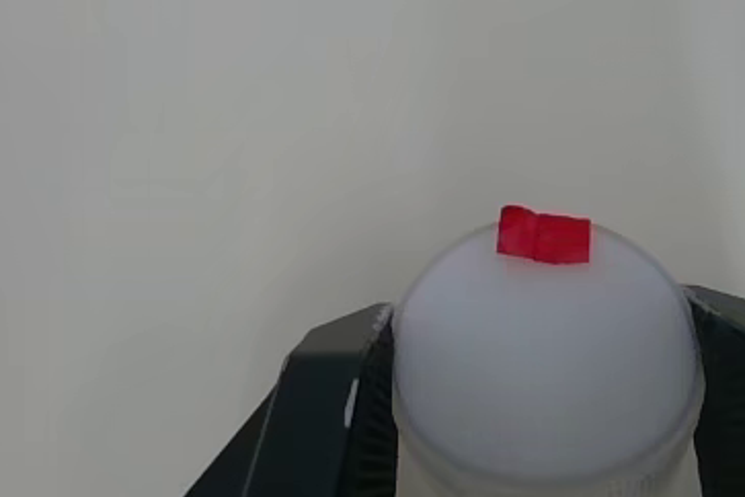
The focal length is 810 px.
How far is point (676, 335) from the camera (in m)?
0.086
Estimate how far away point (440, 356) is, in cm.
8.5
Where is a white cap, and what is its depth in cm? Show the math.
Position in the image: (544, 352)
Endpoints: (547, 263), (547, 483)
Apparent size = 483 − 263 = 220 px
Physical size ≈ 2.4 cm
Depth = focal length × physical size / apparent size = 810 × 2.4 / 220 = 8.8 cm
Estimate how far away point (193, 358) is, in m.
0.122
